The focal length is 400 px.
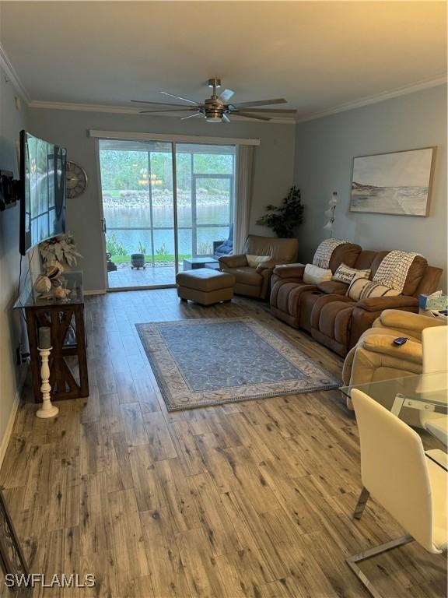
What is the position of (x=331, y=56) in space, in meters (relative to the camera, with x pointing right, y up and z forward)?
(0.89, 1.99, 3.29)

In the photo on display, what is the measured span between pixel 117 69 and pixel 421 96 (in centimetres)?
305

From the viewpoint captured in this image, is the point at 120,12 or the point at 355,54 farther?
the point at 355,54

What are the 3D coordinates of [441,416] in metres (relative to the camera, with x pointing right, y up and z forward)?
(0.99, -0.53, 1.83)

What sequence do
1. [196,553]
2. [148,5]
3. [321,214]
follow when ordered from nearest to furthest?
[196,553] < [148,5] < [321,214]

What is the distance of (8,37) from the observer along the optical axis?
2926 mm

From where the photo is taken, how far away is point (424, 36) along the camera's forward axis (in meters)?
2.90

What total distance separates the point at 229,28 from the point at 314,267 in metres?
2.97

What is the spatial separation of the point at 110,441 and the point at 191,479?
0.65 m

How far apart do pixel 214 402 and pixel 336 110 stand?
173 inches

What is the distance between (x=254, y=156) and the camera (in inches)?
257

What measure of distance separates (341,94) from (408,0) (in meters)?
2.44

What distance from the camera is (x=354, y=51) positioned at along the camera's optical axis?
320cm

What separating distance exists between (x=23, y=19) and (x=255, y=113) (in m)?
3.49

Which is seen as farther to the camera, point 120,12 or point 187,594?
point 120,12

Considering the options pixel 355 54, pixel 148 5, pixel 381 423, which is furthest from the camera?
pixel 355 54

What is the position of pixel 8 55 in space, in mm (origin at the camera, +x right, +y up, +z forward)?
(-1781, 2013, 3320)

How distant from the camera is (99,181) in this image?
588 cm

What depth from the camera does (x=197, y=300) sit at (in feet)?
17.8

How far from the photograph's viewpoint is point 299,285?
480 centimetres

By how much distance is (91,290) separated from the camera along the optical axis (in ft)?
20.3

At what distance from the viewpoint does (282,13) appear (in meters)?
2.49
